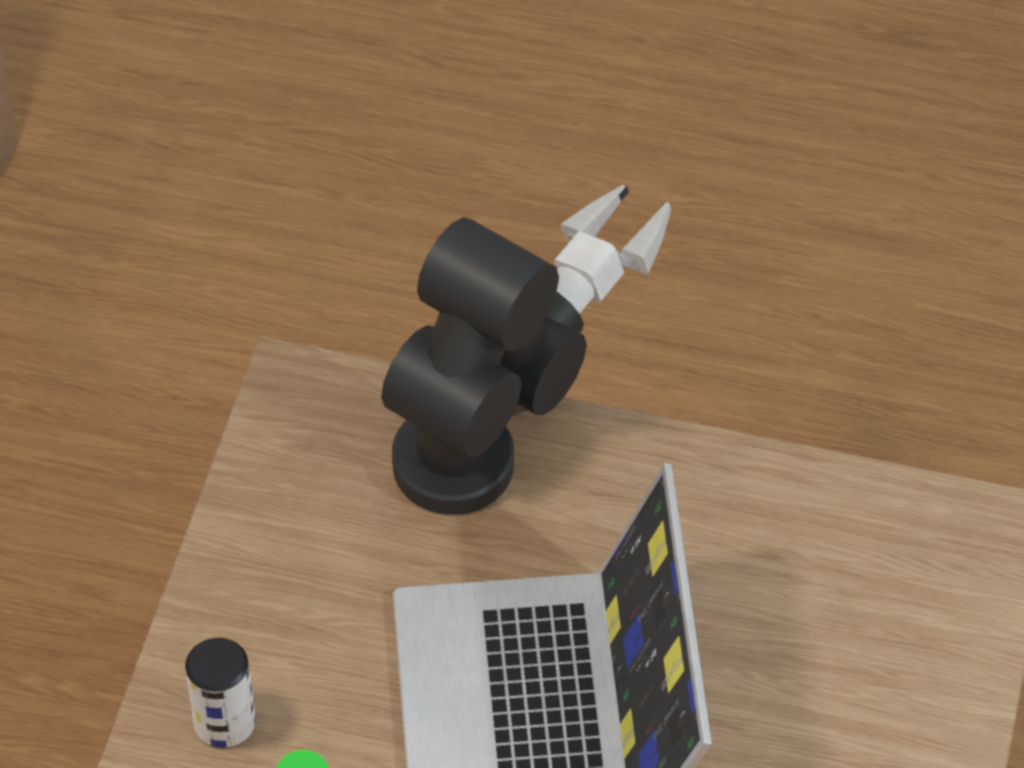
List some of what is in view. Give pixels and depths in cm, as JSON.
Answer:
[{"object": "can", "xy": [220, 692], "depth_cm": 338.1}]

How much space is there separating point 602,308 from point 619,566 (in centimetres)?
112.0

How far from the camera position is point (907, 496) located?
3.669 metres

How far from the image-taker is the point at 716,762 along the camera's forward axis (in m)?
3.463

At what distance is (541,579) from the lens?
3.588 meters

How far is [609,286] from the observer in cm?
374.2

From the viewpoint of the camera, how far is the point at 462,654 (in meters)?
3.530

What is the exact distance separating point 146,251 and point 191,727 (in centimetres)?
131.8

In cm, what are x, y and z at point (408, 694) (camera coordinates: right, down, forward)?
(-11.1, 33.3, 350.0)

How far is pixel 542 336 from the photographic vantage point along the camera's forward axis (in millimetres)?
3626

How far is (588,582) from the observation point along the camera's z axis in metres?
3.586

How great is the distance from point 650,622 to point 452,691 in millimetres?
239

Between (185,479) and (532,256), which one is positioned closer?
(532,256)

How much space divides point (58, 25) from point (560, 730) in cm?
187.5

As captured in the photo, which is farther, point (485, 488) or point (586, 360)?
point (586, 360)

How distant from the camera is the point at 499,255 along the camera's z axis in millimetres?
3478

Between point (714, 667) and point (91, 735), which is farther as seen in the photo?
point (91, 735)

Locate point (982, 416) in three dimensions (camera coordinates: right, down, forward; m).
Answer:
(0.647, 0.045, 4.492)
